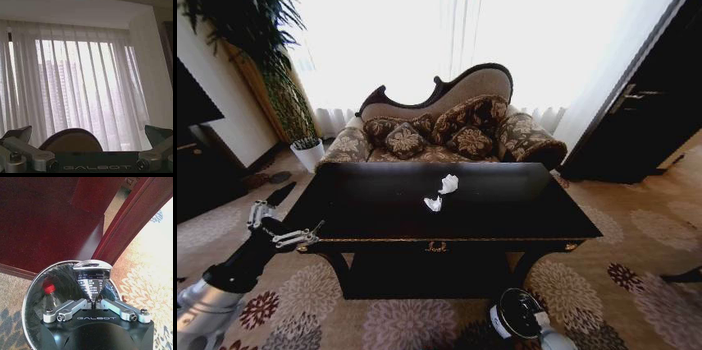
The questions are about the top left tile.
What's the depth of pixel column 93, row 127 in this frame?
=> Estimated at 298.0 cm.
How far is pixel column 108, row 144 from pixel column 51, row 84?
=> It comes to 101.6 cm.
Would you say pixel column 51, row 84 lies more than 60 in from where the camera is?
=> yes
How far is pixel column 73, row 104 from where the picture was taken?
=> 292.5 cm.
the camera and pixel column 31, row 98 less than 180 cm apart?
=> no
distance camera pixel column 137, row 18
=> Pixel column 137, row 18 sits about 286.3 cm away.
